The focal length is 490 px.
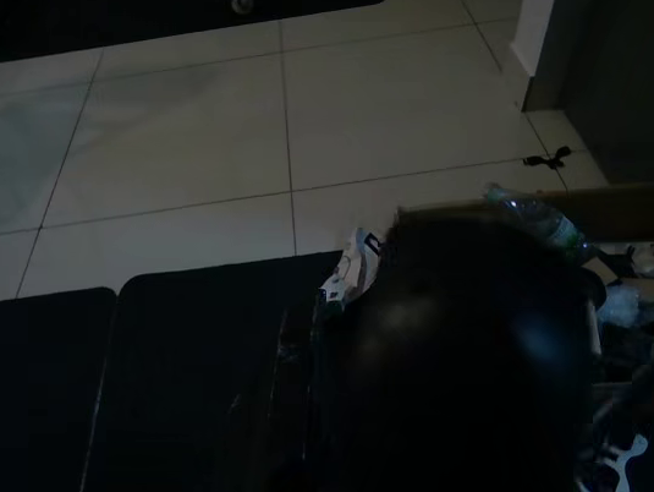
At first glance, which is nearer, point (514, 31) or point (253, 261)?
point (253, 261)

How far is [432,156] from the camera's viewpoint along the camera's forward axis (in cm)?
93.3

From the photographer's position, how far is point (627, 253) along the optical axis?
67.5 centimetres

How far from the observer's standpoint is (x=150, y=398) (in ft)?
2.234

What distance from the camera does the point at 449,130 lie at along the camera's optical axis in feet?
3.183

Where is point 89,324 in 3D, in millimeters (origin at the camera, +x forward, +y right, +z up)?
(779, -377, -126)

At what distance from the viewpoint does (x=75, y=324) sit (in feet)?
2.569

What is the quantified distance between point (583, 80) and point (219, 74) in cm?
80.1

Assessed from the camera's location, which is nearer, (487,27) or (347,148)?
(347,148)

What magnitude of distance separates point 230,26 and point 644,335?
1.212 meters

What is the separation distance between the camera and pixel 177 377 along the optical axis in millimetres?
696

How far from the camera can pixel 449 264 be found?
0.099 meters

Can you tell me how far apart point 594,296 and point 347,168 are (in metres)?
0.512

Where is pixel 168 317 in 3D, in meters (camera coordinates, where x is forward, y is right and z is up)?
(0.767, -0.248, -0.113)

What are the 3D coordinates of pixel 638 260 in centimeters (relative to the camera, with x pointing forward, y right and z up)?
(67.0, 44.2, -2.0)

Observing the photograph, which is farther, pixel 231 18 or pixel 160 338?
pixel 231 18

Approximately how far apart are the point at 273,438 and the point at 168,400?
2.178 feet

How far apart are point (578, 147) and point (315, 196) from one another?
1.651 feet

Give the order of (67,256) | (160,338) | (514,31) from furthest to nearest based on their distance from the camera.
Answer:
(514,31) > (67,256) > (160,338)

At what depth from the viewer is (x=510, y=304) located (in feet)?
0.297

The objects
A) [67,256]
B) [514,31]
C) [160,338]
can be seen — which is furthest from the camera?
[514,31]

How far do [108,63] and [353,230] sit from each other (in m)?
0.880

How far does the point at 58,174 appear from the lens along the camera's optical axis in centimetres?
103.5
